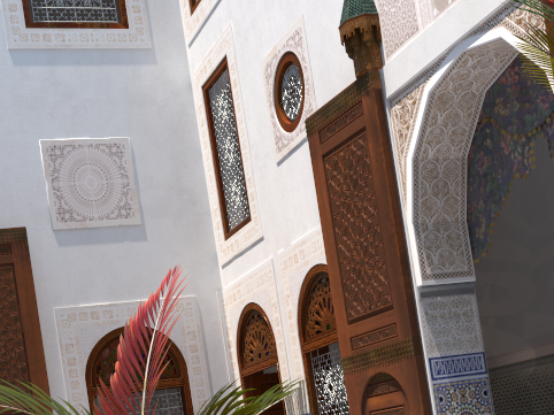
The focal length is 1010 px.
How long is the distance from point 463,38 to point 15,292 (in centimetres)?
306

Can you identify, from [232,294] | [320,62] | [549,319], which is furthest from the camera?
[549,319]

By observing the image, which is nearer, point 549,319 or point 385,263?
point 385,263

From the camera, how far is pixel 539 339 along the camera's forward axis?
23.6ft

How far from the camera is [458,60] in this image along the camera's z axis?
4016 mm

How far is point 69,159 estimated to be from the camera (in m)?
6.27

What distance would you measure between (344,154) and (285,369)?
56.8 inches

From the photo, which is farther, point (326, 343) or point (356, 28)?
point (326, 343)

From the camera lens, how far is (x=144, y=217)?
635 cm

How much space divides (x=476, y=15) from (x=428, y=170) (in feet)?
2.30

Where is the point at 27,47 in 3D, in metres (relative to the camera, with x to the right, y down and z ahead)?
(-1.51, -0.94, 6.37)

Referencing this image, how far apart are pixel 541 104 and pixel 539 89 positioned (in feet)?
0.18

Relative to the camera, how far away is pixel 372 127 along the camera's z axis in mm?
4450

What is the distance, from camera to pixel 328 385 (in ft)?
16.8

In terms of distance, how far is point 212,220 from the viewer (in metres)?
6.52

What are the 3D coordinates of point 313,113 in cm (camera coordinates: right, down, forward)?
(17, -44, 512)

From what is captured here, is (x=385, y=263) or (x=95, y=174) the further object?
(x=95, y=174)

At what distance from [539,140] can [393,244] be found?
10.6 ft

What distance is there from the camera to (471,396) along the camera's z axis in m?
4.22

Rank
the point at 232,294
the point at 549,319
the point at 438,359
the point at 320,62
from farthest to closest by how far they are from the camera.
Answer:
the point at 549,319, the point at 232,294, the point at 320,62, the point at 438,359

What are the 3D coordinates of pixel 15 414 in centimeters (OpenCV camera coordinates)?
(-149, 115, 560)

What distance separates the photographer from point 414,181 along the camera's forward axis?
14.1ft

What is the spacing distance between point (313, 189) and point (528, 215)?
2.68 meters
